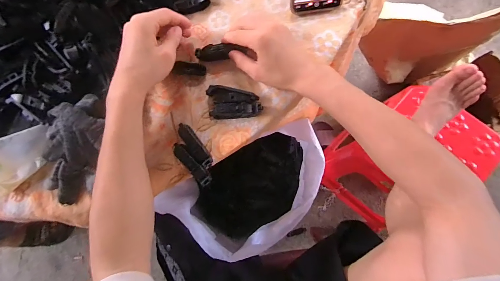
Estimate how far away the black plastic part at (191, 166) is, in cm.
35.8
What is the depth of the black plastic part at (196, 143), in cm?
36.1
